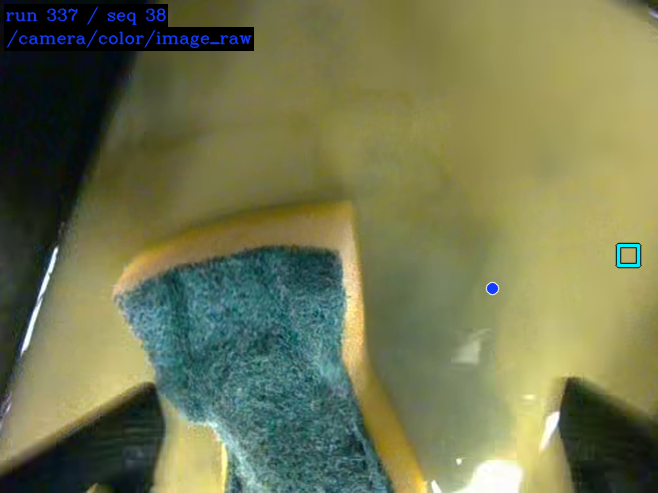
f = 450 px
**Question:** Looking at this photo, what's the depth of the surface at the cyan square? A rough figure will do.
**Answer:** roughly 11 centimeters

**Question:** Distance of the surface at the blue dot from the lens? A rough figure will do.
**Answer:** roughly 11 centimeters

